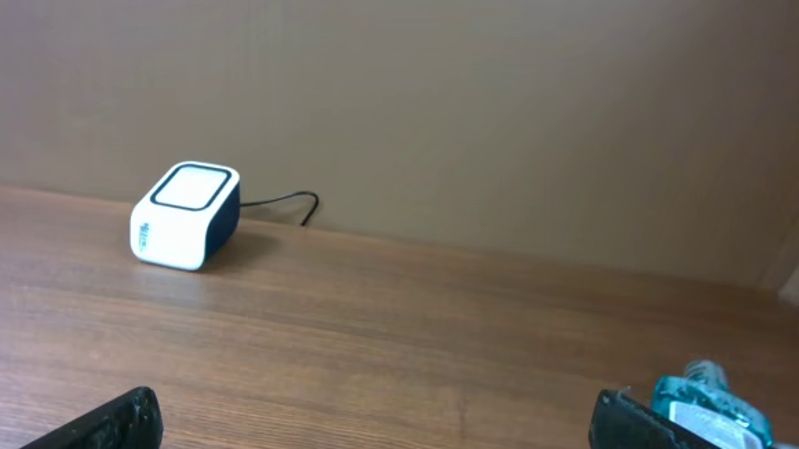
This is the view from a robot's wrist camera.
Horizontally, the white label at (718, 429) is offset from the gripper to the right.
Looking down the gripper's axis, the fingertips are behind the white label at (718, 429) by 164 mm.
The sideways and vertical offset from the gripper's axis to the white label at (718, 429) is 244 mm right and 180 mm down.
